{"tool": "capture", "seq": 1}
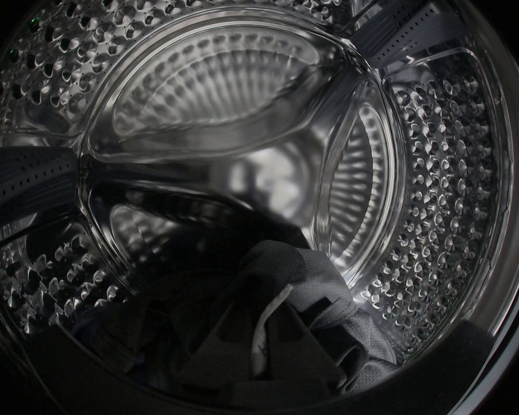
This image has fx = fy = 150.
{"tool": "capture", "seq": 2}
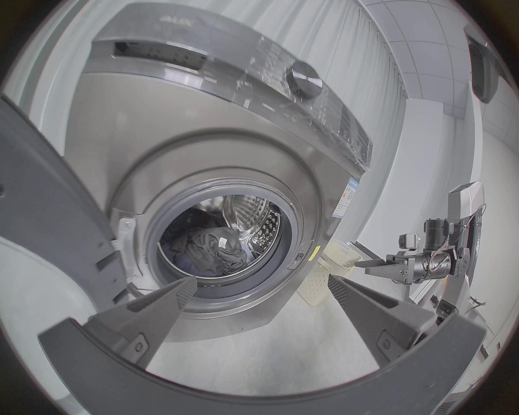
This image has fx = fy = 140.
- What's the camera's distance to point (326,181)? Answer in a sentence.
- Looking through the camera, point (326,181) is about 27.4 cm away.
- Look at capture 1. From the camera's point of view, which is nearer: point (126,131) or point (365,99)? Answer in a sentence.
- Comparing point (126,131) with point (365,99), the nearer to the camera is point (126,131).
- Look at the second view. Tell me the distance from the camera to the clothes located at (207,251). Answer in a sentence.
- The camera sees the clothes located at (207,251) at a depth of 39.8 cm.
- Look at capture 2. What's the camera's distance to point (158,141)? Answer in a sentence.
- Point (158,141) has a depth from the camera of 13.2 cm.
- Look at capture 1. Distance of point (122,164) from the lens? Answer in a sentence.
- Looking through the camera, point (122,164) is about 12.4 cm away.
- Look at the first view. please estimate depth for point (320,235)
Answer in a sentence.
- The distance from the camera to point (320,235) comes out to 17.9 cm.
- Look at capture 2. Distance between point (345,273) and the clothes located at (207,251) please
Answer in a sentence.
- The actual distance between point (345,273) and the clothes located at (207,251) is close to 71.4 cm.
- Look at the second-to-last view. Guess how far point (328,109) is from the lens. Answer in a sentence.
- From the lens, point (328,109) is about 14.7 cm away.
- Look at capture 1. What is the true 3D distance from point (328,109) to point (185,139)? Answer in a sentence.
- The straight-line distance between point (328,109) and point (185,139) is 16.4 cm.
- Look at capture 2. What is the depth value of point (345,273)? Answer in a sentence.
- Point (345,273) has a depth from the camera of 64.8 cm.
